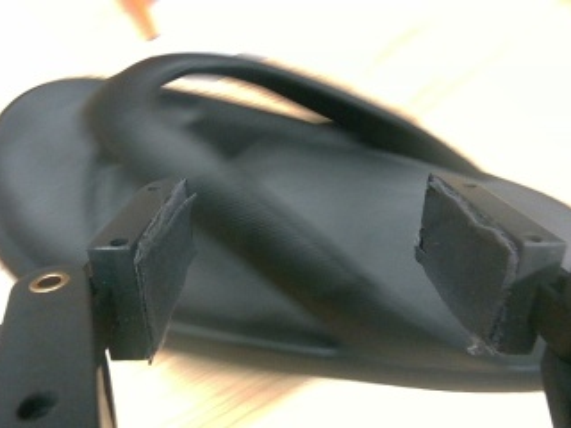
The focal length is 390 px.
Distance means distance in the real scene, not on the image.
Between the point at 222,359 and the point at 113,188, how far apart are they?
3.55 inches

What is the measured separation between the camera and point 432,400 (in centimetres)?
15.9

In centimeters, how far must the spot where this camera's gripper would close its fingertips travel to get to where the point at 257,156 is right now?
9.1

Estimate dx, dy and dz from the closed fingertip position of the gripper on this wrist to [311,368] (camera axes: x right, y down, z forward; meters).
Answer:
(0.006, 0.065, 0.043)

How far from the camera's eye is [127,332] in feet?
0.248

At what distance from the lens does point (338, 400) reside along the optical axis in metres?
0.155

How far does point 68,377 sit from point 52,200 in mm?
143

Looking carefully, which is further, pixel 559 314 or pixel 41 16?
pixel 41 16

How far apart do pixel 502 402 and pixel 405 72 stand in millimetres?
174

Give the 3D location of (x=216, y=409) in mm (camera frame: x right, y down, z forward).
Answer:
(-27, 76, 149)

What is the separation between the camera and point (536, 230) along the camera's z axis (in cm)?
7.7

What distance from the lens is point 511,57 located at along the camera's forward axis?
0.782ft

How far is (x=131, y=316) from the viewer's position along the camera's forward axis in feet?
0.245

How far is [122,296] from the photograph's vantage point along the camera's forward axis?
7.3cm

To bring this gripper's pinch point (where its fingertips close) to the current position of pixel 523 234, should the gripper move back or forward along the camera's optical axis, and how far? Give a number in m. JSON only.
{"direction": "back", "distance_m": 0.031}

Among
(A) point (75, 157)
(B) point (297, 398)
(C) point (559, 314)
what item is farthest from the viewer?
(A) point (75, 157)

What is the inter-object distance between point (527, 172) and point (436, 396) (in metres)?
0.128

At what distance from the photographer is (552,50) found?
0.244m

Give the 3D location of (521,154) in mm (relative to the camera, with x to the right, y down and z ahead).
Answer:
(129, -33, 211)

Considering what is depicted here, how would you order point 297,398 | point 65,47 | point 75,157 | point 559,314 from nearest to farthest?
point 559,314, point 297,398, point 75,157, point 65,47

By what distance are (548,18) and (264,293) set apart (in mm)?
266

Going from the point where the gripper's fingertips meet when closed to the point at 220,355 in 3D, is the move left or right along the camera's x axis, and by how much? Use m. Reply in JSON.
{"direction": "left", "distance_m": 0.030}

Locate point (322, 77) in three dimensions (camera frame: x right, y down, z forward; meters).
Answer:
(0.020, -0.076, 0.216)

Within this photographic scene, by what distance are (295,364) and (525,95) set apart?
20.4 cm

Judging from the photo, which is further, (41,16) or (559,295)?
(41,16)

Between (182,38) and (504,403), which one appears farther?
(182,38)

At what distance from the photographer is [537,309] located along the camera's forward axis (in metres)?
0.075
